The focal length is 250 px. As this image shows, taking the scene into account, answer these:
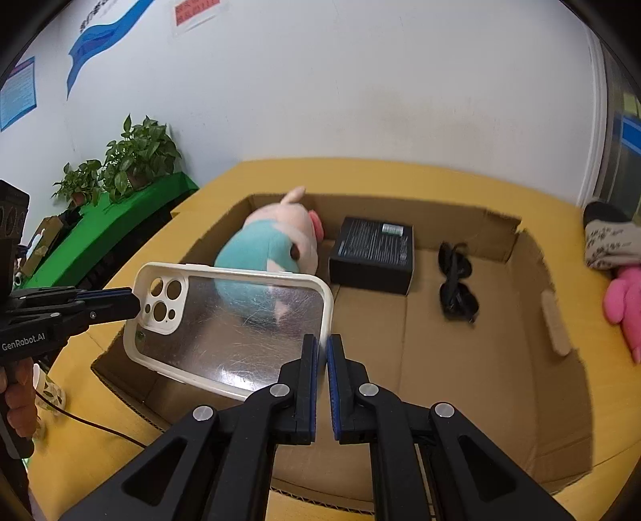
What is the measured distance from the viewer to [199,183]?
99.5cm

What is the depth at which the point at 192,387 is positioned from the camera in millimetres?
228

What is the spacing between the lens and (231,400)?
0.217 meters

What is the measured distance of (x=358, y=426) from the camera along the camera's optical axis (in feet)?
0.218

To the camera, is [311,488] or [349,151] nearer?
[311,488]

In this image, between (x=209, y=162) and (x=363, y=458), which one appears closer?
(x=363, y=458)

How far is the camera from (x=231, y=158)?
865 mm

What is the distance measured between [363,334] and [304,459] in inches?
5.76

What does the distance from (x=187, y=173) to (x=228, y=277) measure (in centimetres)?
110.4

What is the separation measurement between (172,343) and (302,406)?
12.4 centimetres

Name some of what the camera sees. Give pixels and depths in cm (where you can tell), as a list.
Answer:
- plush pig (273,249): 23.4 cm
- cardboard box (533,289)
- black box (373,257): 28.8 cm

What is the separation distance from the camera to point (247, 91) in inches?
25.68

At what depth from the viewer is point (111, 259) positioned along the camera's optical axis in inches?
30.68

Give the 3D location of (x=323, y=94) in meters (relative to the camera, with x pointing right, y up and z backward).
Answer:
(0.018, 0.562, -0.610)

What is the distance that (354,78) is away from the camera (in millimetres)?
546

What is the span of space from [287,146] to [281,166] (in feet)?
0.329

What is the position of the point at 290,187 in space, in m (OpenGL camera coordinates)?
(-0.067, 0.226, -0.593)

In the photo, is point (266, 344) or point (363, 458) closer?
point (266, 344)
